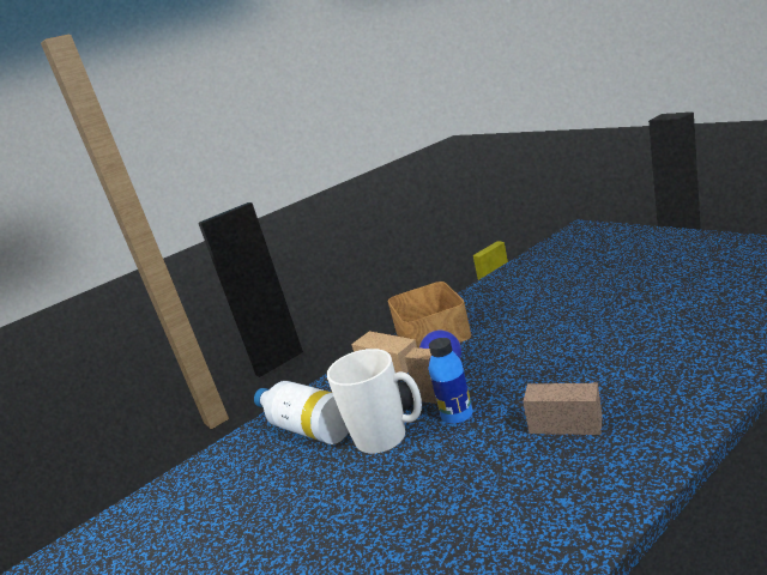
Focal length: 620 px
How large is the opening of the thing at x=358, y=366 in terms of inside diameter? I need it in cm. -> 8.3
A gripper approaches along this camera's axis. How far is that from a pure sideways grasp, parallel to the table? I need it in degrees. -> 22
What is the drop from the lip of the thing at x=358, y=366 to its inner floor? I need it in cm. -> 10.7
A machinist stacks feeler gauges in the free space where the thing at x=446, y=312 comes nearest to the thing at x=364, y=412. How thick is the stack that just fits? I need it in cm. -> 16.9
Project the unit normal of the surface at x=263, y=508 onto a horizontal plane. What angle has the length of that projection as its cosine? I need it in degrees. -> 90
